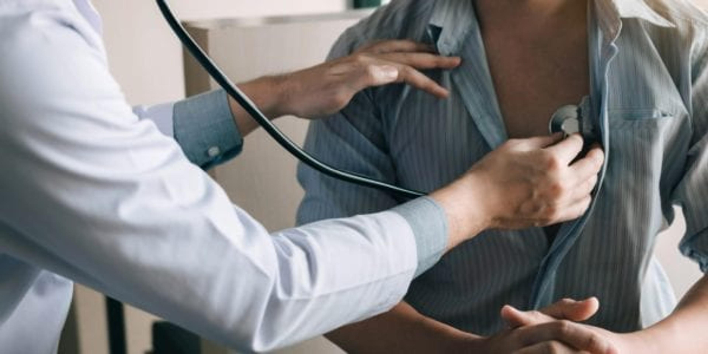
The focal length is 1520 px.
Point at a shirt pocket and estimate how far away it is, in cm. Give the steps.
Pixel: (638, 161)
Opposite edges: (644, 109), (644, 231)
Span in pixels = 231 - 109 = 122 px
Physical span ~ 12.0 cm
Distance = focal length * physical span / span in pixels = 1520 * 12.0 / 122 = 149.5 cm
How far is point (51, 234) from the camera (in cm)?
121.9
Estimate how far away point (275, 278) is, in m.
1.271
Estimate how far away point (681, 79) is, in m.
1.491
